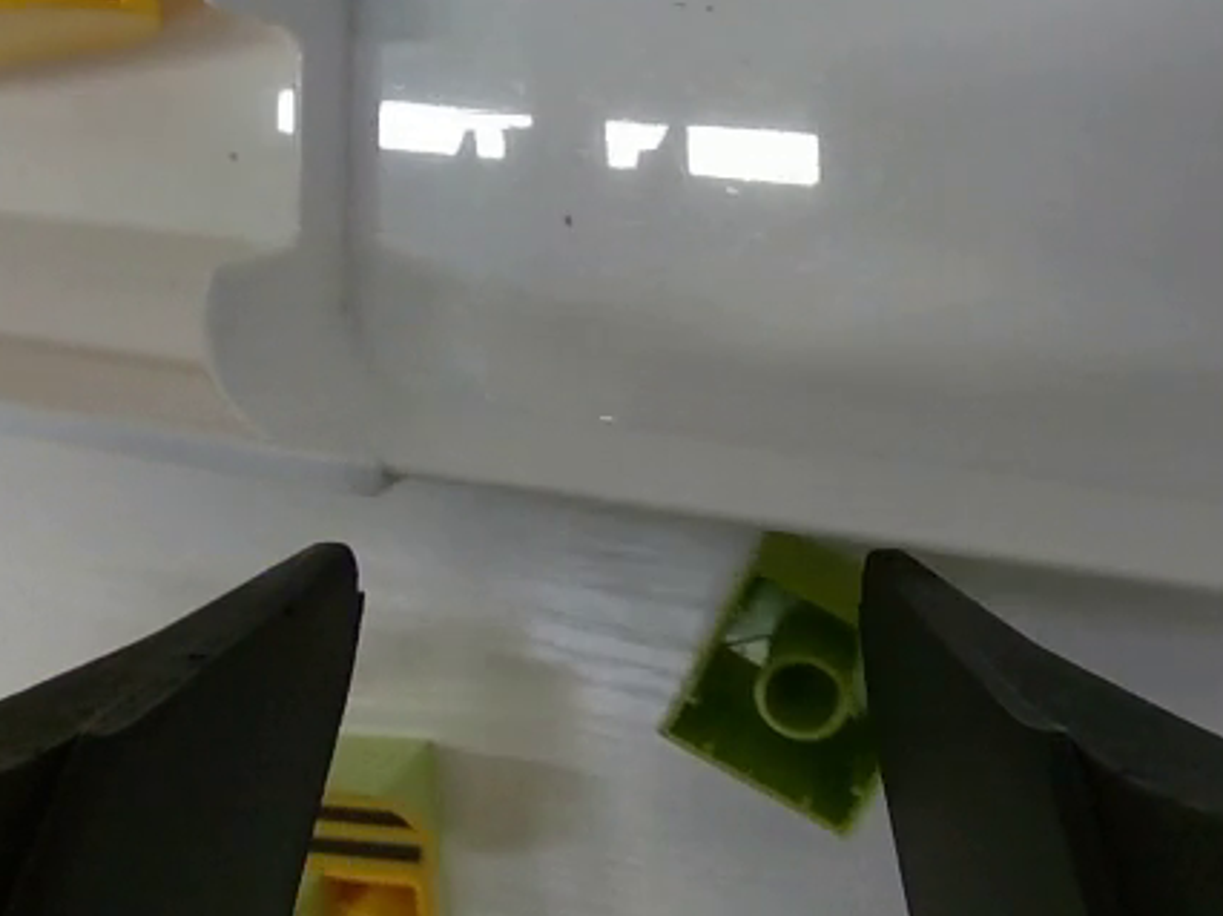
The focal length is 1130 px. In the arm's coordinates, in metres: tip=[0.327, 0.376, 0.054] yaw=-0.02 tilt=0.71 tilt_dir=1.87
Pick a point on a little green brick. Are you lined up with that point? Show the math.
Little green brick: pixel (779, 699)
Going straight down, the gripper lands at: (668, 511)
Gap right in the picture ≈ 0.021 m
Gap up in the picture ≈ -0.022 m
Picture right, in the arm's axes = (cos(yaw), sin(yaw)) = (cos(-0.02), sin(-0.02)) = (1.000, -0.020)
Picture up, in the arm's axes = (-sin(yaw), cos(yaw)) = (0.020, 1.000)
Move = gap right * picture right + gap up * picture up = 0.021 * (1.000, -0.020) + (-0.022) * (0.020, 1.000) = (0.021, -0.022) m
Target = tip + move = (0.327, 0.376) + (0.021, -0.022) = (0.348, 0.354) m
Length of the move = sqrt(0.021^2 + (-0.022)^2) = 0.030 m
Lined up (within 0.02 m)? 0.030 >= 0.02, so no
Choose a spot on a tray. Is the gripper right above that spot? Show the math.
Tray: pixel (914, 440)
Going straight down, the gripper lands at: (668, 511)
Gap right in the picture ≈ 0.038 m
Gap up in the picture ≈ 0.014 m
Picture right, in the arm's axes = (cos(yaw), sin(yaw)) = (cos(-0.02), sin(-0.02)) = (1.000, -0.020)
Picture up, in the arm's axes = (-sin(yaw), cos(yaw)) = (0.020, 1.000)
Move = gap right * picture right + gap up * picture up = 0.038 * (1.000, -0.020) + 0.014 * (0.020, 1.000) = (0.038, 0.013) m
Target = tip + move = (0.327, 0.376) + (0.038, 0.013) = (0.365, 0.389) m
Length of the move = sqrt(0.038^2 + 0.013^2) = 0.040 m
Lined up (within 0.02 m)? 0.040 >= 0.02, so no
